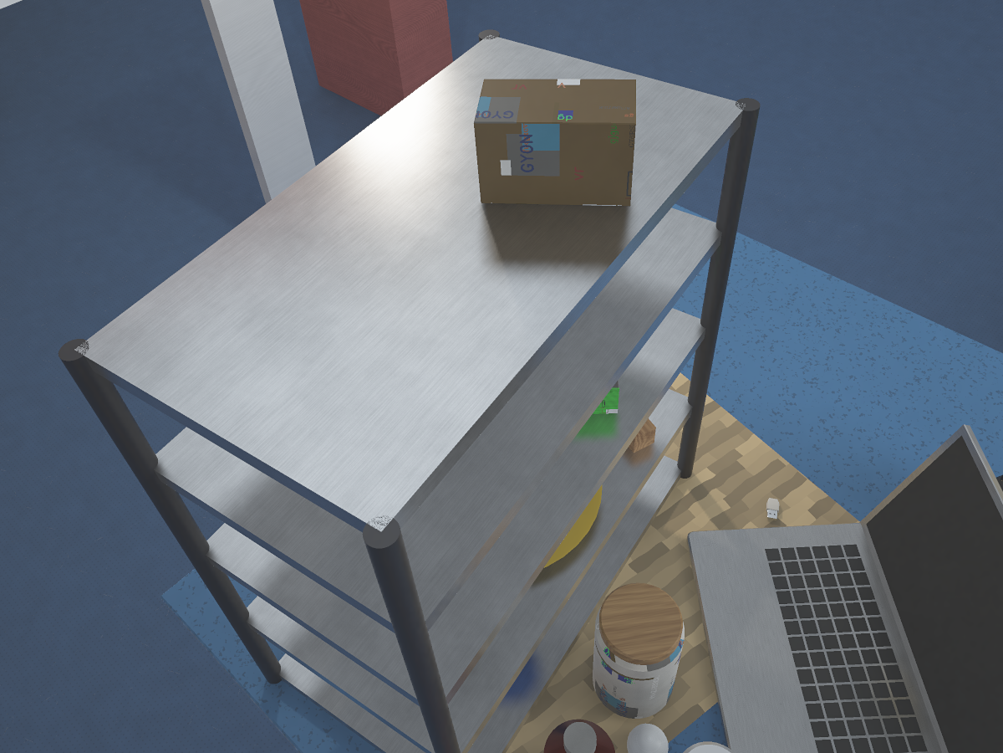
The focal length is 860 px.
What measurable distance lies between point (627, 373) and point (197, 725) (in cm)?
140.9

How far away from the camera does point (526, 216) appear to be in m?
0.658

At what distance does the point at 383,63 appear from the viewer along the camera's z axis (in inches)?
124.44

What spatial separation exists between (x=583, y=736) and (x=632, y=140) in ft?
1.720

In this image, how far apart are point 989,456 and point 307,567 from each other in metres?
0.946

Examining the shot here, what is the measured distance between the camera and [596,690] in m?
0.947

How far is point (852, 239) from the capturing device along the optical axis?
8.964 feet

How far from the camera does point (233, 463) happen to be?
0.682 m

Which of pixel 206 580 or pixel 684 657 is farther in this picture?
pixel 684 657

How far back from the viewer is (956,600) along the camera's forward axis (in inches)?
35.36

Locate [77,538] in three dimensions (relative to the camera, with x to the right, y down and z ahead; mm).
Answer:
(-1060, 404, 2145)

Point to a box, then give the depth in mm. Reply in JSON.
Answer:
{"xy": [556, 141], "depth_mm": 623}

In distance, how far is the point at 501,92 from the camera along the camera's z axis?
0.643m

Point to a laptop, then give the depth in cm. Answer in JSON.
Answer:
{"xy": [864, 621], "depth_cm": 98.3}

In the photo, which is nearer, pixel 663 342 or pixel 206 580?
pixel 206 580

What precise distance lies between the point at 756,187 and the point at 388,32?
55.07 inches

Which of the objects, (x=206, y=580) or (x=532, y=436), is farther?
(x=206, y=580)

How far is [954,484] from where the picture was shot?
92.6 cm

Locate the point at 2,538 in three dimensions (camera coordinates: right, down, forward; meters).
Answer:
(-1.253, 0.407, 2.158)
